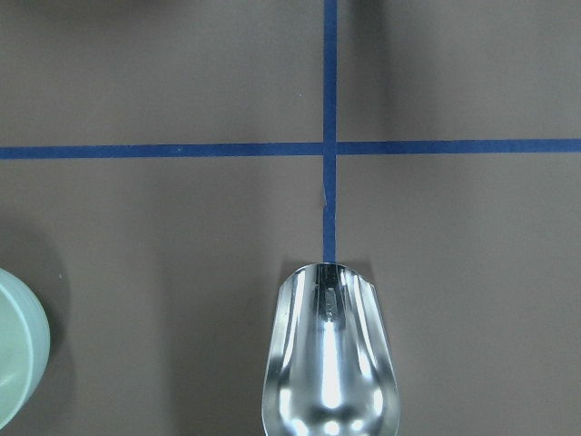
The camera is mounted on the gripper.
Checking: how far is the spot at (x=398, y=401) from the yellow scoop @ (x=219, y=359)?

I can't find the yellow scoop in this picture.

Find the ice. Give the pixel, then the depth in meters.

I don't see the ice anywhere in the frame.

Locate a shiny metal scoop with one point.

(x=331, y=364)

